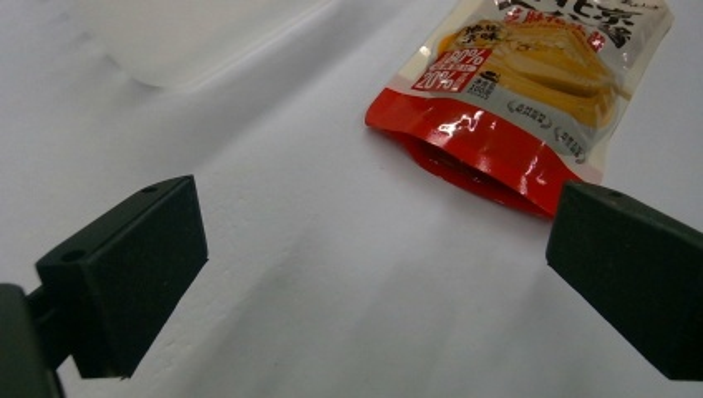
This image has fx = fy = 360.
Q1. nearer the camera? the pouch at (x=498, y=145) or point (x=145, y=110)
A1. pouch at (x=498, y=145)

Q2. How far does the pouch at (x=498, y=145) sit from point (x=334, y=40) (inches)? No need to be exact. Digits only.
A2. 4

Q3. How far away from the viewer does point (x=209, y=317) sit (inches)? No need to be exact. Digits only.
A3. 5

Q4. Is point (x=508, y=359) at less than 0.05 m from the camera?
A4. no

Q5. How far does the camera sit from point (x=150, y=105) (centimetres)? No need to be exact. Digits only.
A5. 16

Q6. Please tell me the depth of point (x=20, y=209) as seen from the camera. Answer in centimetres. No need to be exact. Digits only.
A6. 14

